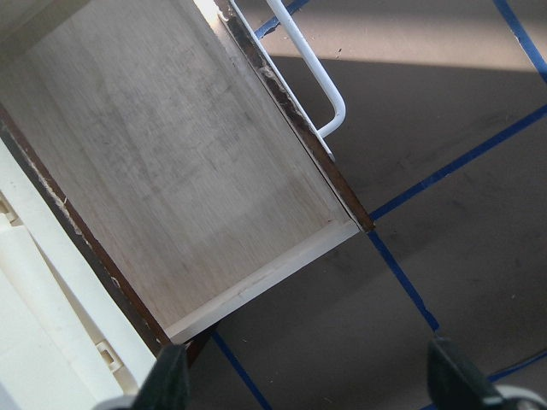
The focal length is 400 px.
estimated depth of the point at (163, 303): 14 inches
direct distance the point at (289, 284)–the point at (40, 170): 12 inches
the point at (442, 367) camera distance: 5 inches
